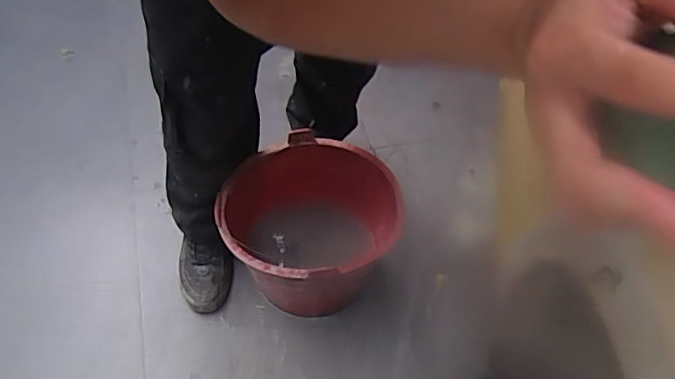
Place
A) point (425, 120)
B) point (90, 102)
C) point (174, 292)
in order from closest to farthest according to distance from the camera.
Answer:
point (174, 292), point (425, 120), point (90, 102)

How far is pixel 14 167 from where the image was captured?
1476 millimetres

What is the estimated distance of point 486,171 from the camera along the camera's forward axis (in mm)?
1365

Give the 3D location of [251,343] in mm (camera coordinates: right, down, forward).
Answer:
(-173, 309, 1051)

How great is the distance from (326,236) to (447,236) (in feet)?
1.019

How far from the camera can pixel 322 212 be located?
44.05 inches

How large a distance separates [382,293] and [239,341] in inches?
12.67

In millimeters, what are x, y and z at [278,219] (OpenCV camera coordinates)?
(-123, 64, 1117)

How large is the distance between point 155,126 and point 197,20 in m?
0.865

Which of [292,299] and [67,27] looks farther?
[67,27]

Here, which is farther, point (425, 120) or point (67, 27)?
point (67, 27)

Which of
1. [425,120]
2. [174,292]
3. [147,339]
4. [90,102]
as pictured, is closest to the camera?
[147,339]

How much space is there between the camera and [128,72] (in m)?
1.625

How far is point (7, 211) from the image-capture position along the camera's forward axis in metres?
1.394

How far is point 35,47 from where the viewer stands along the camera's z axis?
1654mm

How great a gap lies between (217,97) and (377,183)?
1.547 ft

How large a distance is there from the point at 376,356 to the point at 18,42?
1443 mm

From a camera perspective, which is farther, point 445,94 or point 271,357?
point 445,94

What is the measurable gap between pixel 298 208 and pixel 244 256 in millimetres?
245

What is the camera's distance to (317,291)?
1101 millimetres

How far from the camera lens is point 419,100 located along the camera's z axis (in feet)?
4.727

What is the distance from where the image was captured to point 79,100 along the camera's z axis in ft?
5.318

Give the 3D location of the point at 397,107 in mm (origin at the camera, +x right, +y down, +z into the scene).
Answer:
(152, -209, 1415)
